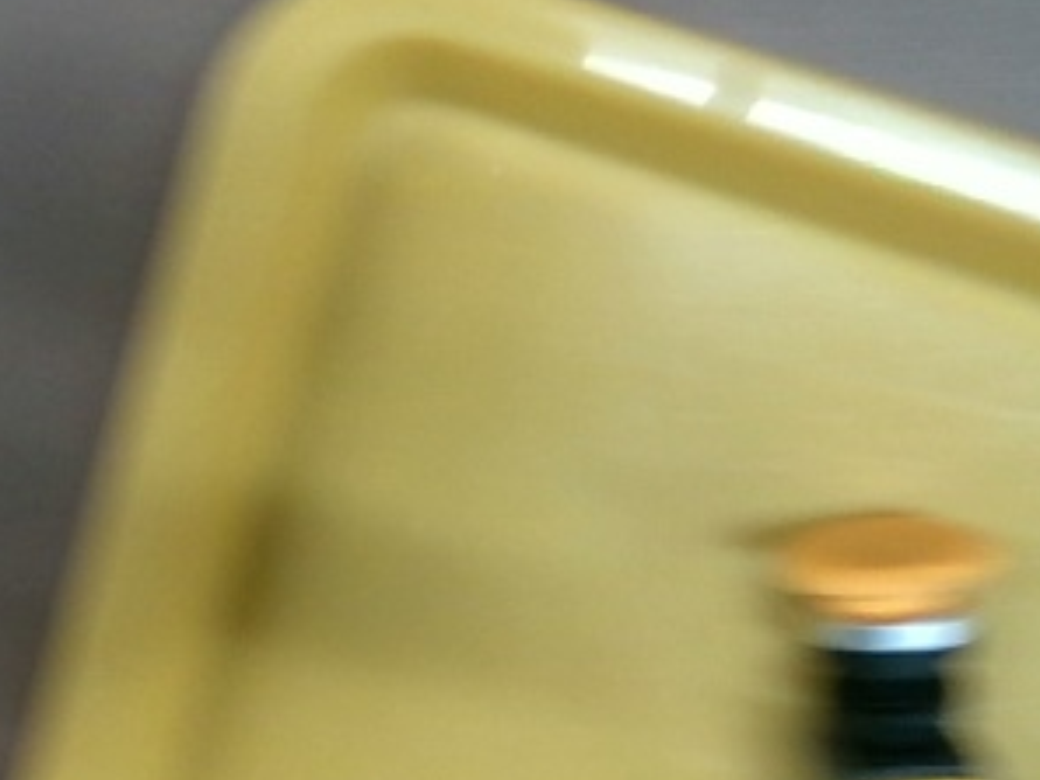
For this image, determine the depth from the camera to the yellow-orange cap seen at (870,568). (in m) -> around 0.261 m
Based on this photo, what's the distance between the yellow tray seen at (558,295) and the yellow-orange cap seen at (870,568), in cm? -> around 8.1 cm
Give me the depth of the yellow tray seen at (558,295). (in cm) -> around 27.3 cm
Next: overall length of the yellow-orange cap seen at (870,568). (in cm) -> around 4.6 cm
